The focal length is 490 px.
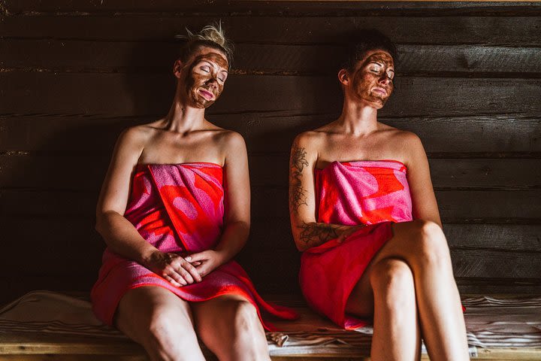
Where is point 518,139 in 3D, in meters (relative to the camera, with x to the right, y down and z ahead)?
(1.12, -0.18, 2.23)

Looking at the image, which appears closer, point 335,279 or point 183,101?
point 335,279

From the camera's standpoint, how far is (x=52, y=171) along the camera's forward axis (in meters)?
2.28

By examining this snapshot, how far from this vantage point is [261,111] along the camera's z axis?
2275 mm

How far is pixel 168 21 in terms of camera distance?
228 cm

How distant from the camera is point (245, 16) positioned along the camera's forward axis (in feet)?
7.48

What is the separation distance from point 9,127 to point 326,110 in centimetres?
146

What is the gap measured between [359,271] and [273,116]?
37.3 inches

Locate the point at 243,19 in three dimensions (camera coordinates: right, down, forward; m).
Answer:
(-0.12, -0.74, 2.28)

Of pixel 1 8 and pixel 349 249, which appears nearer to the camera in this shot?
pixel 349 249

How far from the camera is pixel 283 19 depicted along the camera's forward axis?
2.27 metres

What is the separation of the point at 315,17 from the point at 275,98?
0.42m

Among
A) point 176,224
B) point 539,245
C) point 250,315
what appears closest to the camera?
point 250,315

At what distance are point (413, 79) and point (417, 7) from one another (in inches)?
12.8

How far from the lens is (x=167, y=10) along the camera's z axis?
2.29m

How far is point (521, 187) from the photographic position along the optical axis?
7.34 ft

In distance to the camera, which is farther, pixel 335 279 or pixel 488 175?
pixel 488 175

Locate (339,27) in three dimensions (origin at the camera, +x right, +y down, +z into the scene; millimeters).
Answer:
(314, -699, 2262)

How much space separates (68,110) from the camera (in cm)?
229

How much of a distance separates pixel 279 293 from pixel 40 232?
3.75 ft

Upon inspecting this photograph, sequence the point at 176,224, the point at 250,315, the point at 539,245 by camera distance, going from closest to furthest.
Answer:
the point at 250,315
the point at 176,224
the point at 539,245

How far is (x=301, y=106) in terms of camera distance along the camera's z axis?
2.27m

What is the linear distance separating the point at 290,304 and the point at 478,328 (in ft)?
2.30
